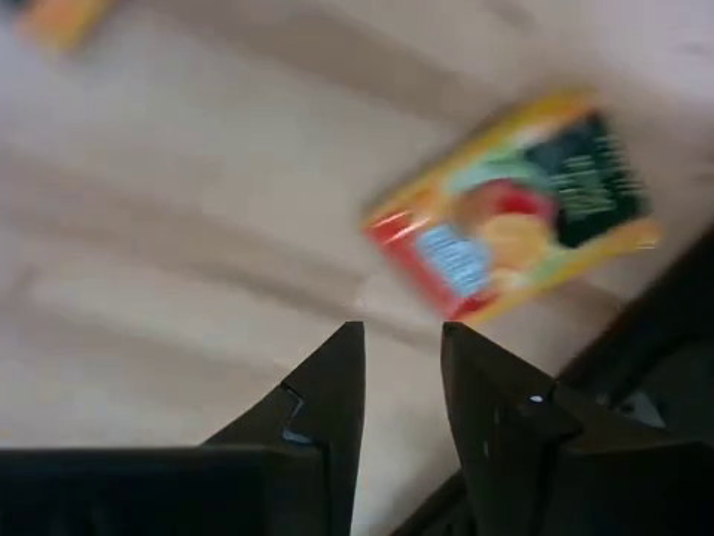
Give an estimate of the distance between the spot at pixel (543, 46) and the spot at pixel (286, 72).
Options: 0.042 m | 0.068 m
0.068 m
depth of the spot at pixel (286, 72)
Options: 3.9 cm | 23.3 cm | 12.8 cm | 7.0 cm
12.8 cm
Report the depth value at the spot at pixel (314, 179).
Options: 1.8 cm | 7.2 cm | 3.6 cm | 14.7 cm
14.7 cm
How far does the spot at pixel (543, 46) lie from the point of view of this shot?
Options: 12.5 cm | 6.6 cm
12.5 cm
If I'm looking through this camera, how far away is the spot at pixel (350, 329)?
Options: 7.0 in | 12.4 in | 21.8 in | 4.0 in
4.0 in
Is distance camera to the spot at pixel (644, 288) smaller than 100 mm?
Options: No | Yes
No
